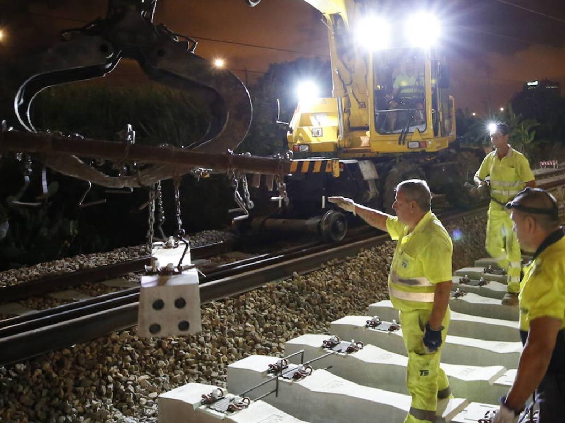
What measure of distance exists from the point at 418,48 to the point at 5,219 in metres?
7.73

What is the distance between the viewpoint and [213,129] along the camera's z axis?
2.88m

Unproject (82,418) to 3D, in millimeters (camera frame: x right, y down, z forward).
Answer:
(-1399, 1451, 4170)

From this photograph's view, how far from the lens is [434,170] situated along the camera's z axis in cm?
1294

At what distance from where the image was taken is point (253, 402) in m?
3.93

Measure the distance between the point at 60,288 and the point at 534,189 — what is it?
6.06 meters

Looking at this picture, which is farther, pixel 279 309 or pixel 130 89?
pixel 130 89

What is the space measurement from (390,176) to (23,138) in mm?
9684

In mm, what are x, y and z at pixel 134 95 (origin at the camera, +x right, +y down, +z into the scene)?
(-3128, -2448, 12620)

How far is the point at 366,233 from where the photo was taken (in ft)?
35.3

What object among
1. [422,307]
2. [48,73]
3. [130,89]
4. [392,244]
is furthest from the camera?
[130,89]

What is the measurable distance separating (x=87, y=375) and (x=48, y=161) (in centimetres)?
281

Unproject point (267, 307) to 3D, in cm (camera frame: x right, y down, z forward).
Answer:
(-17, 104, 644)

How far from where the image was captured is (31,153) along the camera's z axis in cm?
230

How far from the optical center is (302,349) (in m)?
5.04

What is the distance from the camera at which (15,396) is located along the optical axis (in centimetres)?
436

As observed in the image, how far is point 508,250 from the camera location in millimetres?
6193

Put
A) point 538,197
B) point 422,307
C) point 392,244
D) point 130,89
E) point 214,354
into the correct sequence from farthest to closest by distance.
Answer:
point 130,89
point 392,244
point 214,354
point 422,307
point 538,197

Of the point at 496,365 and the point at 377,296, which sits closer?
the point at 496,365

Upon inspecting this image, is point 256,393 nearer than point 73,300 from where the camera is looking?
Yes

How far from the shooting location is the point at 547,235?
2.90 metres

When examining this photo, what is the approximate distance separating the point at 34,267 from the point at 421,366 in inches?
263

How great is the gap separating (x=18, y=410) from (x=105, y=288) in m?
3.23
